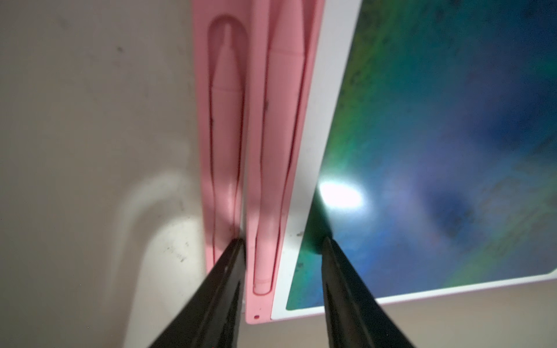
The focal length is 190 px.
Going straight from point (x=261, y=223) to the stylus seen at (x=268, y=180) covers 0.020 m.
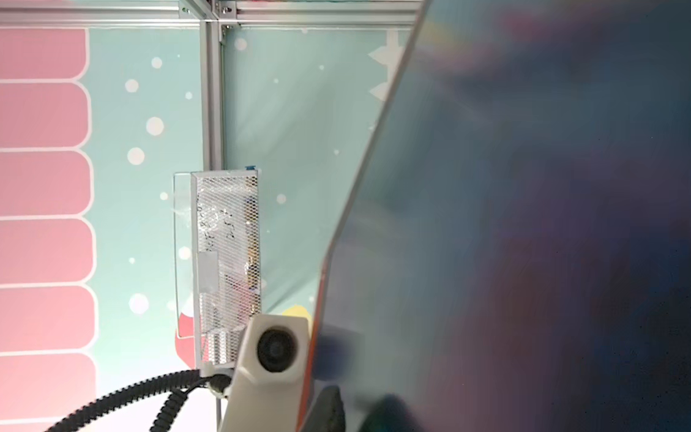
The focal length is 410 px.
Going straight from point (x=34, y=79) to point (x=3, y=72) covers 0.048 m.
